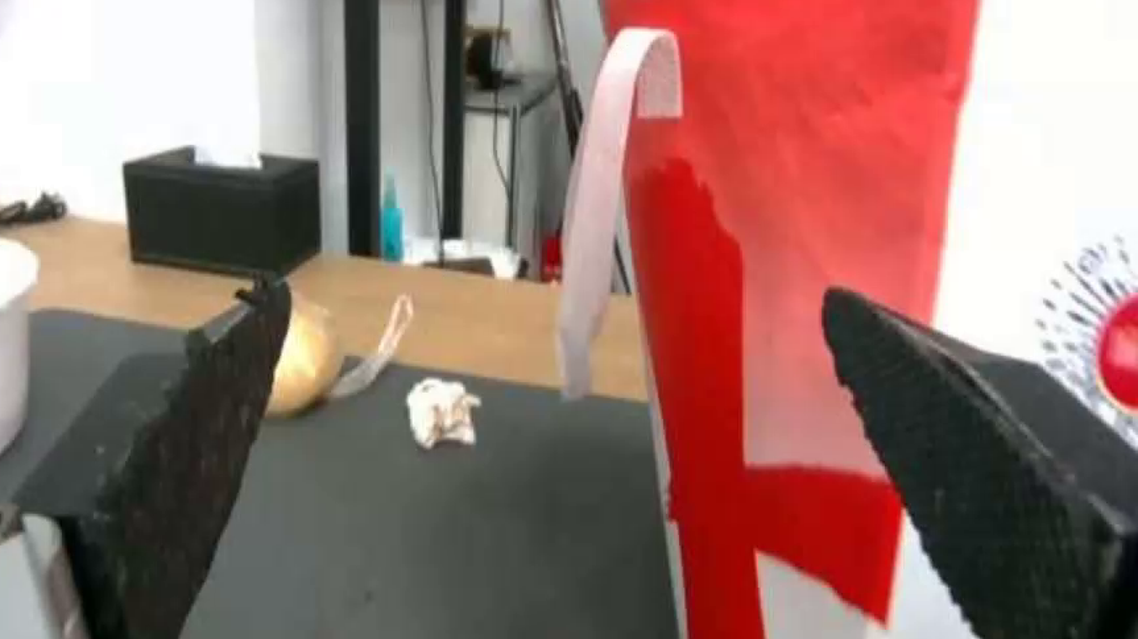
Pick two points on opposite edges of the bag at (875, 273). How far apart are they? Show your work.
Real span: about 14.1 cm
Opposite edges: (568, 243), (1049, 290)
Span in the image = sqrt((1049 - 568)^2 + (290 - 243)^2) = 483 px
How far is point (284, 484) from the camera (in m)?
0.449
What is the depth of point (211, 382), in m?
0.094
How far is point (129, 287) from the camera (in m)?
0.735
